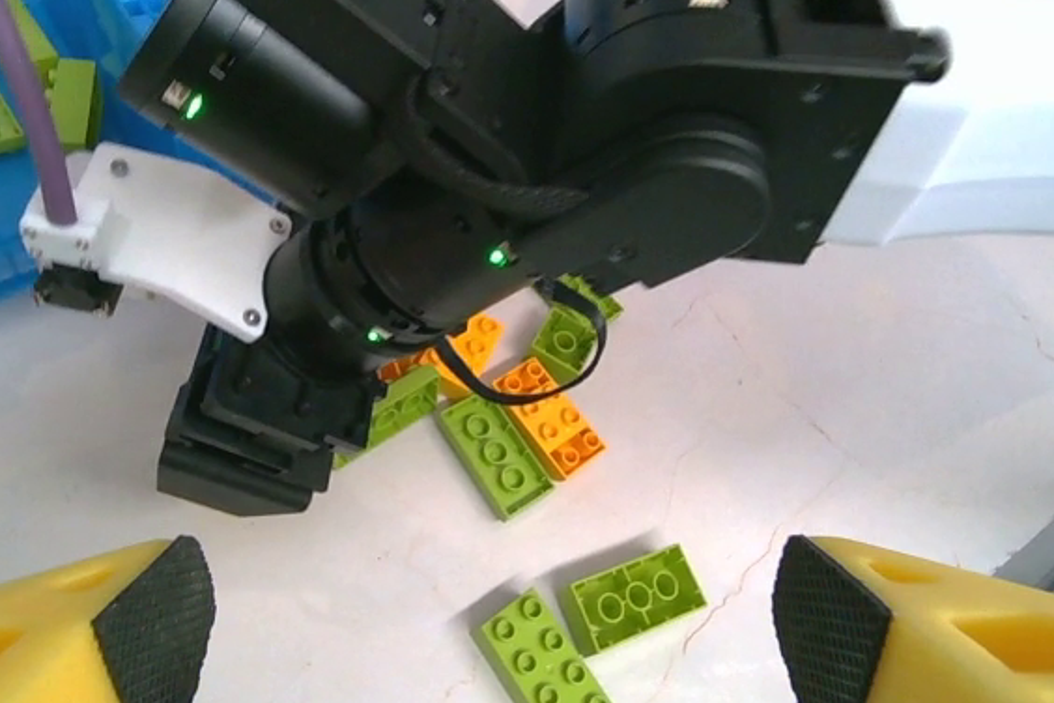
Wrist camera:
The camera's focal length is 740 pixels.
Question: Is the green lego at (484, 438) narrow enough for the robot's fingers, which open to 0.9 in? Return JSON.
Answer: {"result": false}

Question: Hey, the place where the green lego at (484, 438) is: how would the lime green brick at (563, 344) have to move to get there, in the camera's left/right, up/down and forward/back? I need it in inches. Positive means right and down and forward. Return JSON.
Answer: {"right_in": -1.8, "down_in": 1.8, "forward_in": -1.6}

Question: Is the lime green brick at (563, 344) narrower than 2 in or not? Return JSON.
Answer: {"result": true}

